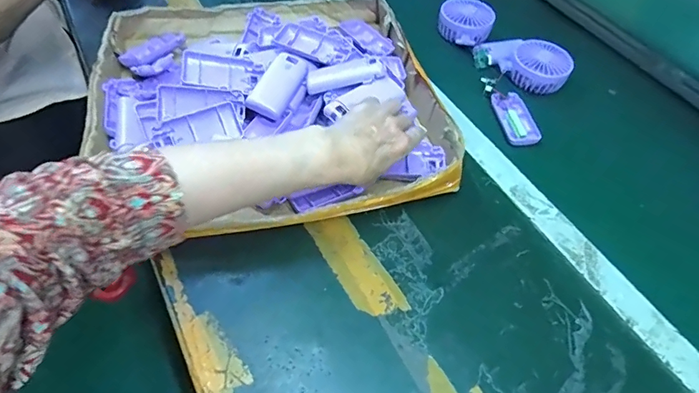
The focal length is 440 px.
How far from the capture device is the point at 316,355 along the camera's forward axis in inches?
16.15

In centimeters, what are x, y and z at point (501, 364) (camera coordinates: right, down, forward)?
(14.5, 16.0, 42.2)

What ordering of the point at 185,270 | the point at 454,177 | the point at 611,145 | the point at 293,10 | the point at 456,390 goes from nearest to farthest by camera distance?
the point at 456,390 < the point at 185,270 < the point at 454,177 < the point at 611,145 < the point at 293,10

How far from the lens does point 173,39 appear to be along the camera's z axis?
631mm

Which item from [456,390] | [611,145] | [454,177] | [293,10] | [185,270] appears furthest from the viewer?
[293,10]

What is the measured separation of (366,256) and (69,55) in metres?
0.79

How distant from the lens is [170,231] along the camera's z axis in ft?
1.04

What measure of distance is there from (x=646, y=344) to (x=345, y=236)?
0.32 m

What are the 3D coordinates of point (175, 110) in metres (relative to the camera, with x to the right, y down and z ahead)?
(-0.201, -0.099, 0.510)

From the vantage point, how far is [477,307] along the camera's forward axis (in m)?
0.46

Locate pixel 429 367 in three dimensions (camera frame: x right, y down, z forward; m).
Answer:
(0.074, 0.159, 0.411)

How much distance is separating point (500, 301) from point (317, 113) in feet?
0.96

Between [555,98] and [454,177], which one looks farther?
[555,98]

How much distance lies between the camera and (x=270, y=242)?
0.48m

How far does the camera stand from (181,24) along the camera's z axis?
0.67 metres

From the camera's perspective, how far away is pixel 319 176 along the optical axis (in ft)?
1.24

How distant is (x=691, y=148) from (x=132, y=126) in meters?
0.76

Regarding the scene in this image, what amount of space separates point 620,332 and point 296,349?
0.33m

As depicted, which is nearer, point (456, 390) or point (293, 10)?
point (456, 390)

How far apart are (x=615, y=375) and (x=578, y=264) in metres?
0.12

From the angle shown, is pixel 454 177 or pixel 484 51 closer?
pixel 454 177

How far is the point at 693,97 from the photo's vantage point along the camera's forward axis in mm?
722

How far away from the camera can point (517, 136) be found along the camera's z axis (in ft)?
2.01
